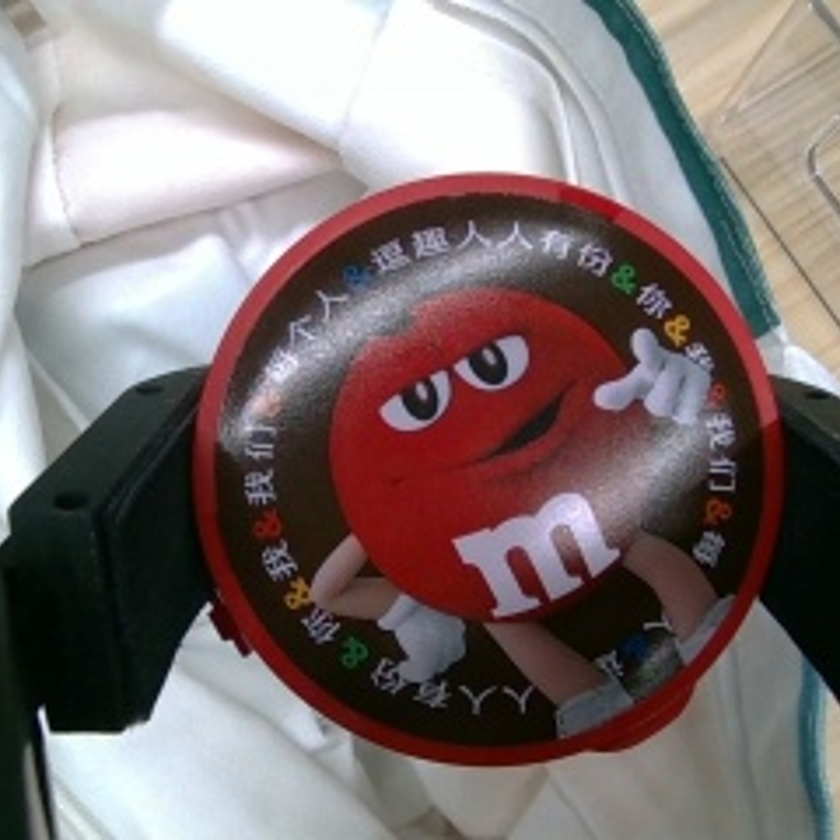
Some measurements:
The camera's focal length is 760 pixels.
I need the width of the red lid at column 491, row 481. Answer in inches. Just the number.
2.6
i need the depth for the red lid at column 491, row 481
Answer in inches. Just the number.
3.4
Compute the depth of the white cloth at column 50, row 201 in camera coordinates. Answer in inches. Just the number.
9.0
